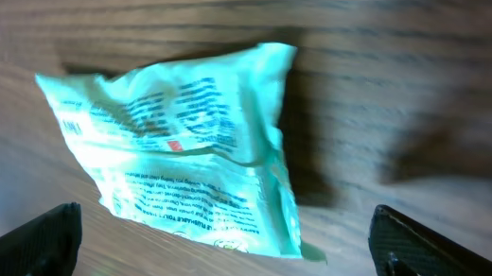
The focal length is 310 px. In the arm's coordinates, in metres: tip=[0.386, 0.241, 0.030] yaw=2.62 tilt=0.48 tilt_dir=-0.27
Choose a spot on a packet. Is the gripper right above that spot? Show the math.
Packet: at (173, 134)
Where the gripper would land: (242, 191)
Error right in the image: about -0.029 m
Error up in the image: about 0.013 m
Image right, in the arm's axes = (cos(yaw), sin(yaw)) = (cos(2.62), sin(2.62)) = (-0.867, 0.498)
Image up, in the arm's axes = (-sin(yaw), cos(yaw)) = (-0.498, -0.867)
Move = error right * image right + error up * image up = -0.029 * (-0.867, 0.498) + 0.013 * (-0.498, -0.867) = (0.019, -0.026) m
Target = tip + move = (0.386, 0.241) + (0.019, -0.026) = (0.405, 0.215) m
Distance to move = sqrt(0.019^2 + (-0.026)^2) = 0.032 m
Lined up (within 0.02 m)? 0.032 >= 0.02, so no
